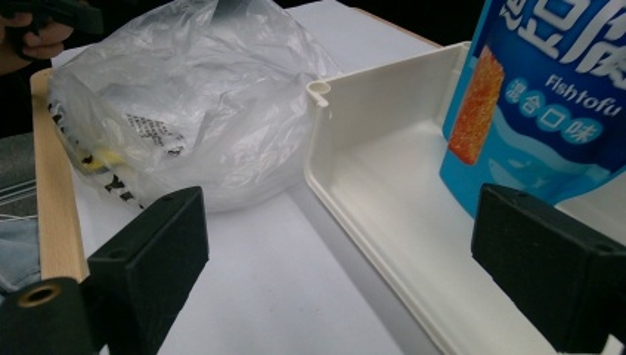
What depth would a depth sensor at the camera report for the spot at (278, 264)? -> I'd say 225 millimetres.
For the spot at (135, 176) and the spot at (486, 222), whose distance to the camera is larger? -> That would be the spot at (135, 176).
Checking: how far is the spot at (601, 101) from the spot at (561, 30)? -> Close to 43 millimetres.
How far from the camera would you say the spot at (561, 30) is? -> Looks like 170 millimetres.
